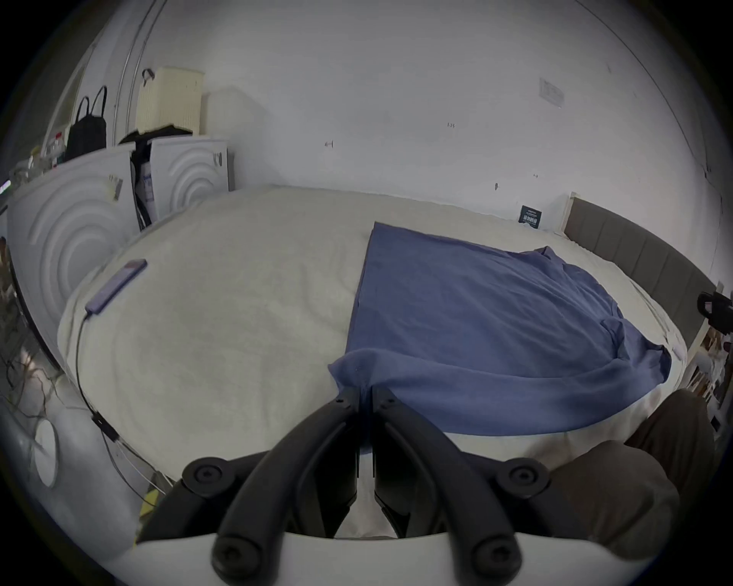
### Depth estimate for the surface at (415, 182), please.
1087 millimeters

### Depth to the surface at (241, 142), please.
979 millimeters

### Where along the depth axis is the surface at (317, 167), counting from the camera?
1074 millimeters

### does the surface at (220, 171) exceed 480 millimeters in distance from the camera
Yes

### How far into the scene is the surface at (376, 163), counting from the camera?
1050 millimeters

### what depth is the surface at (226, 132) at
933 millimeters

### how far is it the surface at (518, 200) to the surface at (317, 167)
1235 millimeters

